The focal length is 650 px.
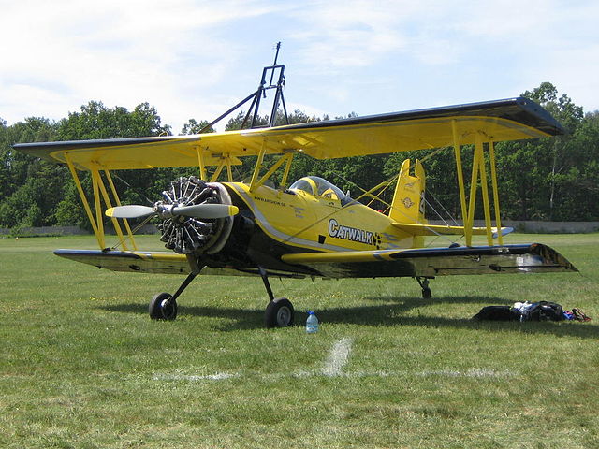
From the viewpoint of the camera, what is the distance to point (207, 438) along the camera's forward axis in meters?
4.51

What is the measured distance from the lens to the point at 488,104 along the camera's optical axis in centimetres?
850

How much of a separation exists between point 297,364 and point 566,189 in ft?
247

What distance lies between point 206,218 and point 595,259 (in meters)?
18.7

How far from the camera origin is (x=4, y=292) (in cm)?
1563

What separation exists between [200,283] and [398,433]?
1396 centimetres

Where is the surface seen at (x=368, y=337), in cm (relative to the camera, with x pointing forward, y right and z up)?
(857, 91, -149)

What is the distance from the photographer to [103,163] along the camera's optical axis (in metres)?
13.5

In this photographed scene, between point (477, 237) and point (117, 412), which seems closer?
point (117, 412)

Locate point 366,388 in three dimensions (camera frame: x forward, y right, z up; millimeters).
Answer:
(5773, 596, -1463)

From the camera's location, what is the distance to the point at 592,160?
74938mm

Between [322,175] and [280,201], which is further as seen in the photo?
[322,175]

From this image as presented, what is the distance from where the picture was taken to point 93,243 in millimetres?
53438

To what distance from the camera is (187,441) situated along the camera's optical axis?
446cm

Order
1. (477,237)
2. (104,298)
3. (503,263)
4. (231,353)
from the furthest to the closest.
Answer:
(477,237) > (104,298) > (503,263) > (231,353)

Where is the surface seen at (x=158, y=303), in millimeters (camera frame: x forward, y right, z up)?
(10820, -2351, -1320)

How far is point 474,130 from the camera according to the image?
9.66 meters

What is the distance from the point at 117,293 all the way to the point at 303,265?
6120mm

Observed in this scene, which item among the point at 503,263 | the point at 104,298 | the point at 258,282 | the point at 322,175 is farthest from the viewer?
the point at 322,175

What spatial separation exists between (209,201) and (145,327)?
7.02 feet

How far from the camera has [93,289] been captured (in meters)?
16.4

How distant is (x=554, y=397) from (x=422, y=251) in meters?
4.38

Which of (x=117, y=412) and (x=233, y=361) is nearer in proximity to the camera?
(x=117, y=412)
